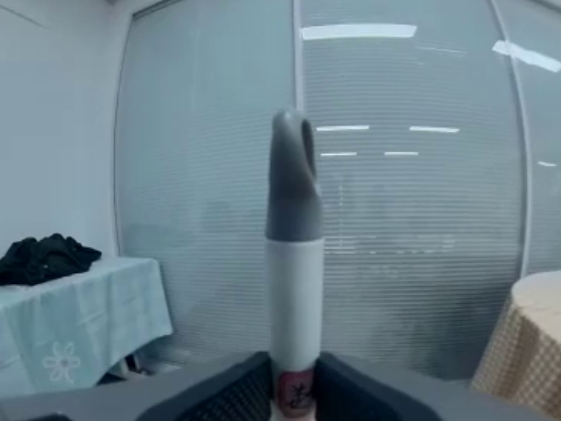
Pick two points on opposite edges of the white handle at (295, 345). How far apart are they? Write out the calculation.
True size ≈ 2.1 cm
Edges: (271, 345), (320, 345)
Size in pixels = 320 - 271 = 49 px
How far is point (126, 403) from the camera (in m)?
0.048
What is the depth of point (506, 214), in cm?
85.9
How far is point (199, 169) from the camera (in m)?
1.041
